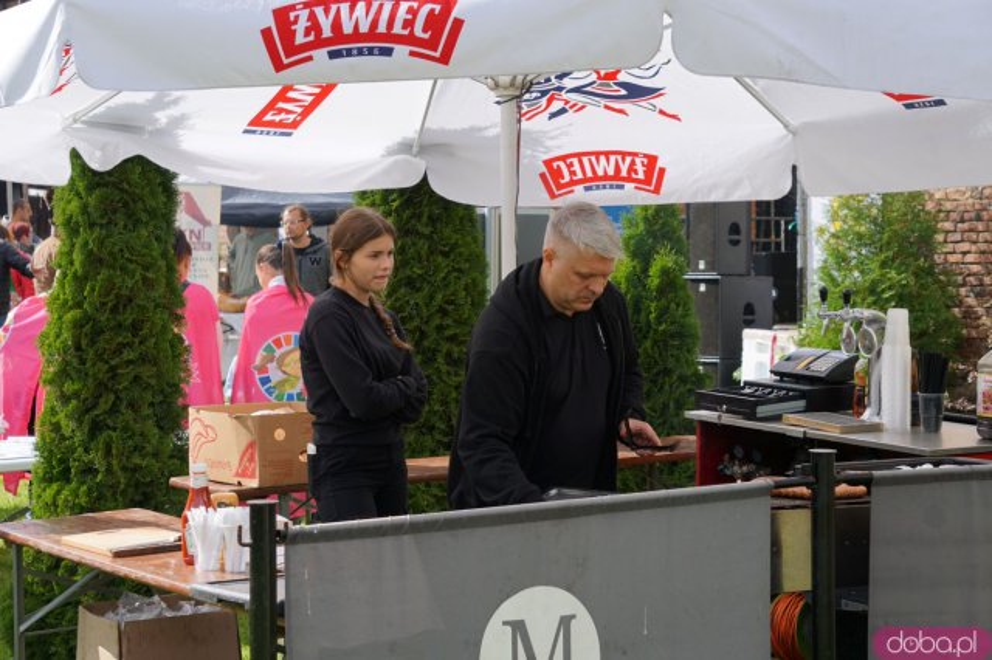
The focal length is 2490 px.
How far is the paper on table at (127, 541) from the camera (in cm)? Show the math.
Edge pixels: (64, 544), (180, 534)
Physical size ≈ 36.3 cm
Apparent size = √((180 - 64)² + (544 - 534)²) = 116 px
Distance = focal length × physical size / apparent size = 2490 × 36.3 / 116 = 779.2 cm
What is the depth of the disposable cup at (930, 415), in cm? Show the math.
Edge pixels: (931, 393), (929, 433)
Physical size ≈ 13.9 cm
Apparent size = √((931 - 929)² + (433 - 393)²) = 40 px
Distance = focal length × physical size / apparent size = 2490 × 13.9 / 40 = 865.3 cm
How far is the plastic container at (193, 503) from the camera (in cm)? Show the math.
Edge pixels: (204, 464), (186, 564)
Physical size ≈ 29.2 cm
Apparent size = √((204 - 186)² + (564 - 464)²) = 102 px
Distance = focal length × physical size / apparent size = 2490 × 29.2 / 102 = 712.8 cm
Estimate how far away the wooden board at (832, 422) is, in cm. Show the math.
Edge pixels: (782, 416), (883, 429)
Physical size ≈ 35.7 cm
Apparent size = √((883 - 782)² + (429 - 416)²) = 102 px
Distance = focal length × physical size / apparent size = 2490 × 35.7 / 102 = 871.5 cm
